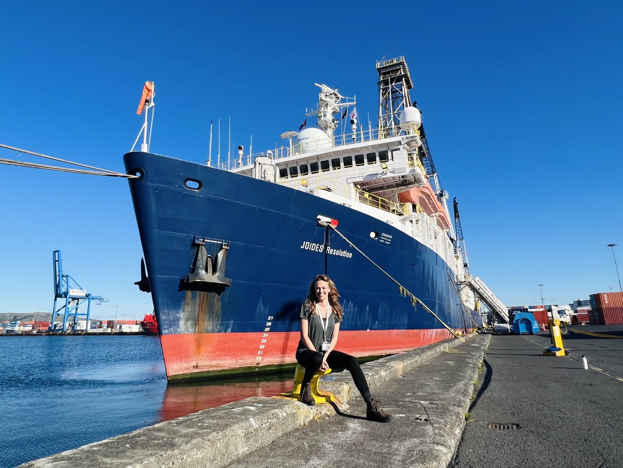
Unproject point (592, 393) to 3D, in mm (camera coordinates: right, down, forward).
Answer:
(3738, 2123, 4895)

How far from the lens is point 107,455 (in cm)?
188

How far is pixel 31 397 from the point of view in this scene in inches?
363

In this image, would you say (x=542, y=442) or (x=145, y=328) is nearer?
(x=542, y=442)

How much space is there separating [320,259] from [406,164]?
6.59 meters

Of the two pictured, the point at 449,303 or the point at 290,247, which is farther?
the point at 449,303

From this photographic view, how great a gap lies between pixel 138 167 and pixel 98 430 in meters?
5.07

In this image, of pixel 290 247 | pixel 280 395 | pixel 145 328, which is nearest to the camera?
pixel 280 395

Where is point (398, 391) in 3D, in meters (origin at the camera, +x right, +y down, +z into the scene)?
(1.08, 1.94, 4.52)

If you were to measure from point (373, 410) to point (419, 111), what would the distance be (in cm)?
1944

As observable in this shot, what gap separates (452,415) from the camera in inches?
127

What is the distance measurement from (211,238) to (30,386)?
8068 mm

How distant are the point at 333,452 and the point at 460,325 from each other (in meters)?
25.7

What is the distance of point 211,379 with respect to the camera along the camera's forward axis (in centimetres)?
850

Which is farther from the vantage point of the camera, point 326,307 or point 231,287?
point 231,287

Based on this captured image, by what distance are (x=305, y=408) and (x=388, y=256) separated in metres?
9.55

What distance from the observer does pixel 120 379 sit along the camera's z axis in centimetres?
1230

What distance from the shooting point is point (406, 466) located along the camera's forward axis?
2.16 metres

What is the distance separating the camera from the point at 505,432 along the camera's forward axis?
10.1 ft

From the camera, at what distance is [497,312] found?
38.7 meters

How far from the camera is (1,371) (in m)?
15.8

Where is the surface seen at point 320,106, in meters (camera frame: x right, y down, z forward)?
(0.50, -6.97, 20.20)

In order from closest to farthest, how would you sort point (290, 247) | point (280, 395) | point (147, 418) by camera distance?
point (280, 395) < point (147, 418) < point (290, 247)
